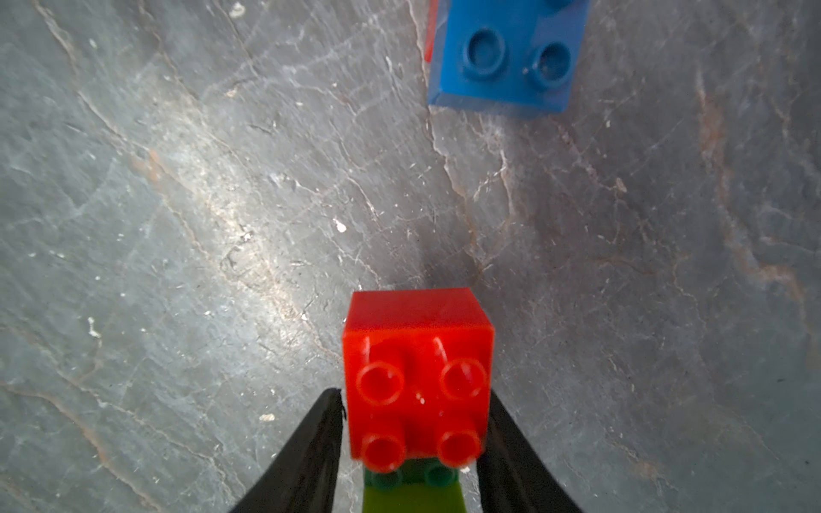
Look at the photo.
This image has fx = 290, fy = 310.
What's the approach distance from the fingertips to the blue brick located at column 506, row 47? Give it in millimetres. 12
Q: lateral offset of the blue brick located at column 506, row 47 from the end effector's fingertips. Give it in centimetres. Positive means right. 2.1
